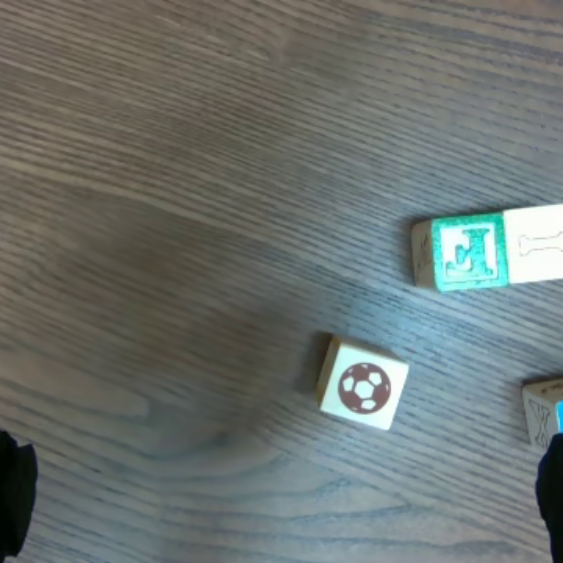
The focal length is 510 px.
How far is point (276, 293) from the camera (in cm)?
24.1
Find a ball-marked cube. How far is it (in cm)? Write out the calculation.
Location: (362, 382)
Endpoints: (323, 370), (398, 395)
Size in pixels = sqrt((398 - 323)^2 + (395 - 370)^2) = 79 px
True size: about 3.3 cm
Depth = focal length * true size / size in pixels = 510 * 3.3 / 79 = 21.3 cm
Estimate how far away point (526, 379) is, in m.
0.240
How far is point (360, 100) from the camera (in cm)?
23.9
